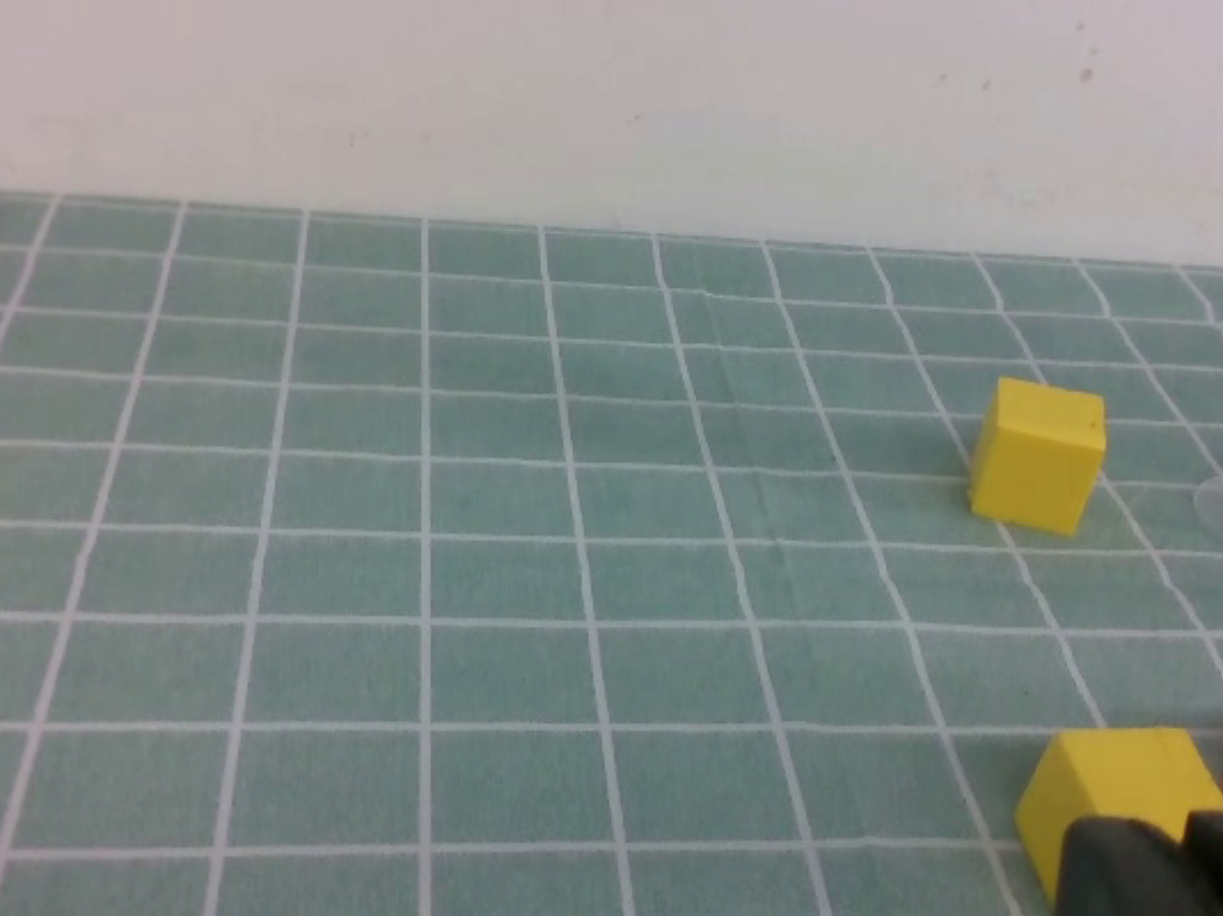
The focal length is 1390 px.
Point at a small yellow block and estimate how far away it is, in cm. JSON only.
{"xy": [1043, 436], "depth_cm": 46.2}
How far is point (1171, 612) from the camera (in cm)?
45.7
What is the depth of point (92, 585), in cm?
40.4
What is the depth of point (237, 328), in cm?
52.0
